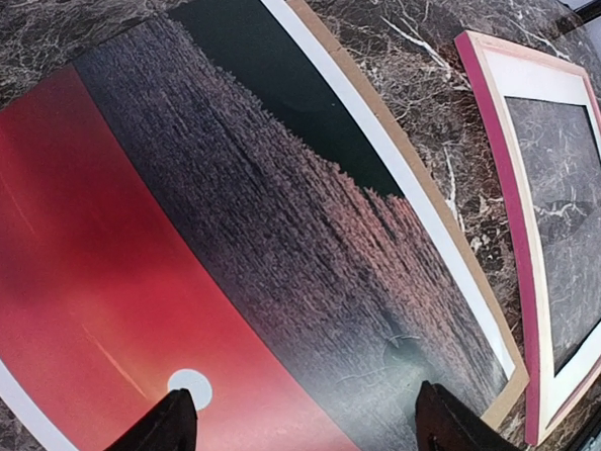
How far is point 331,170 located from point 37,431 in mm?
242

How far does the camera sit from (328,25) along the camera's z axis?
0.760ft

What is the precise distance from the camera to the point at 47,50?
159mm

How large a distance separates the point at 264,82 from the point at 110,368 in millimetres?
191

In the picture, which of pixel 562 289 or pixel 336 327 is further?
pixel 562 289

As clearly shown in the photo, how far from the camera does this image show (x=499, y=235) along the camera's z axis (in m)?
0.274

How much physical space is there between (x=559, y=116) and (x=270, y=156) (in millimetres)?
398

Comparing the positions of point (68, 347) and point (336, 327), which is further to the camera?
point (336, 327)

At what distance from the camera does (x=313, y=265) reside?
0.204 meters

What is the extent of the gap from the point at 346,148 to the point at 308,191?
1.62 inches

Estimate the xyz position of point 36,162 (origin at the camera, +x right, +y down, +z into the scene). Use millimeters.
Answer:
(-146, -35, 152)

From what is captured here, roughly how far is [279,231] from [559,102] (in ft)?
1.392

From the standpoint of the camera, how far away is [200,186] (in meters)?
0.185

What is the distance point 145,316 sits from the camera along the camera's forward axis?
16.8cm

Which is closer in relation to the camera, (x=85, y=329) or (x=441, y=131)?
(x=85, y=329)

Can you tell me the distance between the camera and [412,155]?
0.239 m

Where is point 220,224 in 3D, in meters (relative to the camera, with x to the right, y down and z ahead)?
(-0.044, 0.000, 0.187)

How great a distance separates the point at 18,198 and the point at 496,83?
0.403 meters

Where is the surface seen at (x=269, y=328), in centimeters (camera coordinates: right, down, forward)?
(-1.7, 5.8, 19.1)

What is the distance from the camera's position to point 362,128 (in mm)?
226

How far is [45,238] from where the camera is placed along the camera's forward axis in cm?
15.1

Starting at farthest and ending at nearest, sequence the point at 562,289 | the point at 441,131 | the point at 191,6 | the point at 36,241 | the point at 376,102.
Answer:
the point at 562,289, the point at 441,131, the point at 376,102, the point at 191,6, the point at 36,241

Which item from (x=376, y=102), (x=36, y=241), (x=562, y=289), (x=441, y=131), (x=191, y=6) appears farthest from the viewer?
(x=562, y=289)
